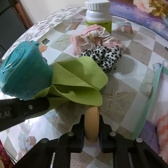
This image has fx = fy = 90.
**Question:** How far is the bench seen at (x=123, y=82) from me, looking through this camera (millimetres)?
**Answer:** 140 mm

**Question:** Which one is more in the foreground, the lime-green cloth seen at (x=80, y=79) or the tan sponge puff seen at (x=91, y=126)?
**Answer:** The tan sponge puff

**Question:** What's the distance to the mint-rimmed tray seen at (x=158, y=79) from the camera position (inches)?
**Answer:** 3.9 in

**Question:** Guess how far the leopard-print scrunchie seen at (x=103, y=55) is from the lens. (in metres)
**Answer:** 0.132 m

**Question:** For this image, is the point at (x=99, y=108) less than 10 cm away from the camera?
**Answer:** No

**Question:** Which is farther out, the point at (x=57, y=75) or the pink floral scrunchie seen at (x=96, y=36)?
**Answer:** The pink floral scrunchie seen at (x=96, y=36)

